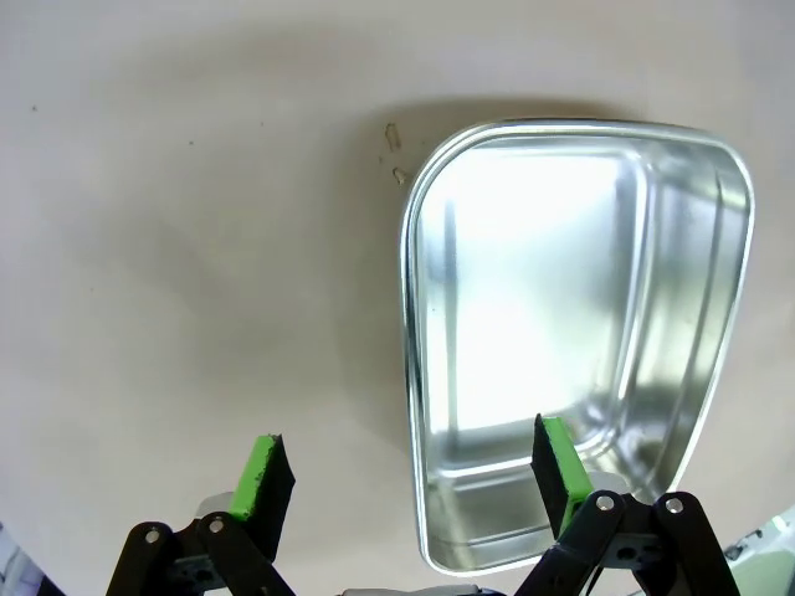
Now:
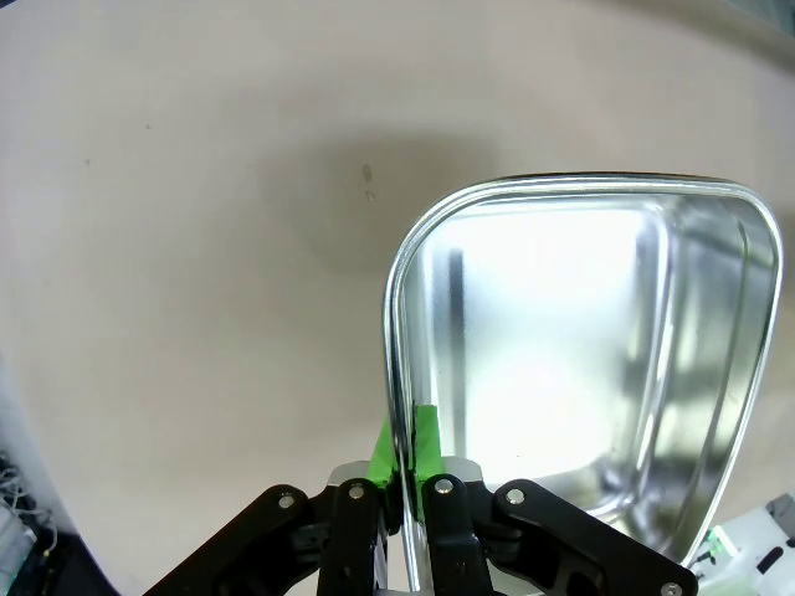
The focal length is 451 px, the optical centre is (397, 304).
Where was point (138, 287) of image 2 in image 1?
[60, 350]
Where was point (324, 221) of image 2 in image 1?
[325, 225]
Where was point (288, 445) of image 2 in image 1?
[306, 527]
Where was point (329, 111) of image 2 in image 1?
[318, 34]
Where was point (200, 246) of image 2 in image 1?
[131, 284]
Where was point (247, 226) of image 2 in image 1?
[198, 246]
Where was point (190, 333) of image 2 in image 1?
[144, 407]
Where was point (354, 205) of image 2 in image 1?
[374, 194]
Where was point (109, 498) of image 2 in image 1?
[99, 580]
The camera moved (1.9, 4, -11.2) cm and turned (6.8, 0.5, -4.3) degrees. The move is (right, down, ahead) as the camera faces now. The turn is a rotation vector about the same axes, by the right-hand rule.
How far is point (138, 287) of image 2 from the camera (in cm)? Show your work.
Same point in image 1: (60, 350)
Lens distortion: too large to triangulate
Depth ≈ 27.3 cm
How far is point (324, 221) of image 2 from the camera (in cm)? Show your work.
Same point in image 1: (325, 225)
Lens distortion: small
Corrected for the turn = (325, 225) rotated by (-6.8, -0.5, 4.3) degrees = (326, 274)
Disparity in y = 274 - 221 = 53 px
Pixels from centre = 274 - 304 = -30 px
Depth = (focal length * move down - pixels from centre * move ahead) / disparity = (451 * 4 - (-30) * (-11.2)) / 53 = (1804 - 336) / 53 = 1468 / 53 = 27.7 cm
